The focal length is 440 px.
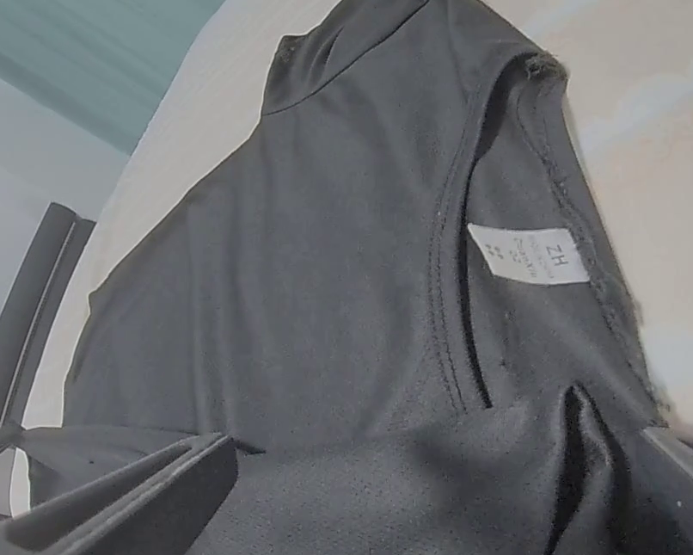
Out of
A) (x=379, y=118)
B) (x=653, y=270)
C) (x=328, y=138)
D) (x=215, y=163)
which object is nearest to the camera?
(x=653, y=270)

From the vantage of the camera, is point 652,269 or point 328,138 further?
point 328,138

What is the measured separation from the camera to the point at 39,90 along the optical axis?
208.4 cm

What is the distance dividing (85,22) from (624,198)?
2311 mm

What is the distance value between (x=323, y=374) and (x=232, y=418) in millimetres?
66

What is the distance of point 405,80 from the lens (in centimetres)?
21.8

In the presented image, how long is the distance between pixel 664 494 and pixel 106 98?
2.617 meters

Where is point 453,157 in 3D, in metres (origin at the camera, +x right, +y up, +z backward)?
(0.041, 0.046, -0.166)

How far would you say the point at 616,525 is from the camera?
8.4 centimetres

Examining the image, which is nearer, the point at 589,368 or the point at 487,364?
the point at 589,368

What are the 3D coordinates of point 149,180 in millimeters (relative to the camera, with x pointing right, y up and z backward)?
(-311, 143, -670)

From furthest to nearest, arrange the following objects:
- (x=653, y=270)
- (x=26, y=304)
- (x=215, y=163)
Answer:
(x=26, y=304)
(x=215, y=163)
(x=653, y=270)

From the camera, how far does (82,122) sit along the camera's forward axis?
2.288m

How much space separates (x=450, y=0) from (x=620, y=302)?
193 millimetres

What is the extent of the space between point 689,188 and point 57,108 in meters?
2.861

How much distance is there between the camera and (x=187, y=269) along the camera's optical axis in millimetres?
339

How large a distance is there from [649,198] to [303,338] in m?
0.147

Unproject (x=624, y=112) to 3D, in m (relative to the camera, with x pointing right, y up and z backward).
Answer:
(0.091, 0.053, -0.122)

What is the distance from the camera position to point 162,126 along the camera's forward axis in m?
0.838

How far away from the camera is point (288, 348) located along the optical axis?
0.670 ft

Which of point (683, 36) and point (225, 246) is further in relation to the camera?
point (225, 246)

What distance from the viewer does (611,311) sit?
102 millimetres

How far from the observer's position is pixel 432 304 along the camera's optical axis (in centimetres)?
14.9
